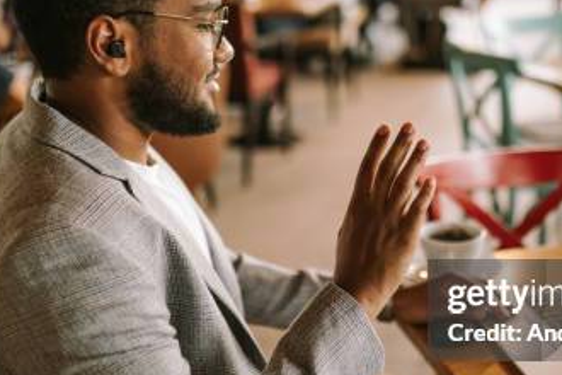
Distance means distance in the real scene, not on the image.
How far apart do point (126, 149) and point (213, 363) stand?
0.31 metres

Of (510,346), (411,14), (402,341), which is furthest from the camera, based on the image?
(411,14)

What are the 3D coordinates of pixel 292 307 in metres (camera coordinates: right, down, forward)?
(0.02, 0.22, 1.57)

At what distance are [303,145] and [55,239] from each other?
4.23m

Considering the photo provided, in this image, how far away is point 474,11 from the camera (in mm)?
7182

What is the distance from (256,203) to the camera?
4272 millimetres

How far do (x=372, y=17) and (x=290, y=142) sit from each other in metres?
2.90

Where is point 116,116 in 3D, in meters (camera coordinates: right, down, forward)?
(-0.22, -0.09, 1.18)

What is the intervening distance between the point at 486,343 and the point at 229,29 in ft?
10.2

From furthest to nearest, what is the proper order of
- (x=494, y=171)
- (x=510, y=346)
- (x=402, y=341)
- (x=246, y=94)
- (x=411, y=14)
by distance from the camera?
(x=411, y=14), (x=246, y=94), (x=402, y=341), (x=494, y=171), (x=510, y=346)

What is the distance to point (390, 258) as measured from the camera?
3.54 feet

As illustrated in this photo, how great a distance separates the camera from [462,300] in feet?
4.51

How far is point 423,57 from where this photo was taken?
6.98 metres

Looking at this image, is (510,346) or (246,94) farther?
(246,94)

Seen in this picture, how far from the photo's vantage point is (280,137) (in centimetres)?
524

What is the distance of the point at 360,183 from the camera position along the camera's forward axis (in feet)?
3.59

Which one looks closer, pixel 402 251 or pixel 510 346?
pixel 402 251

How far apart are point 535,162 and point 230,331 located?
3.84 ft

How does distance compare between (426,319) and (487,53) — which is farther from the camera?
(487,53)

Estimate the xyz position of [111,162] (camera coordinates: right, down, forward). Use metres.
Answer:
(-0.21, -0.03, 1.12)

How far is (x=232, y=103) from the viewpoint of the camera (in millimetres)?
4570

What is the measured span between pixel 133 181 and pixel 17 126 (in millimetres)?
177

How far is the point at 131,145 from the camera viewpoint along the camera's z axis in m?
1.21
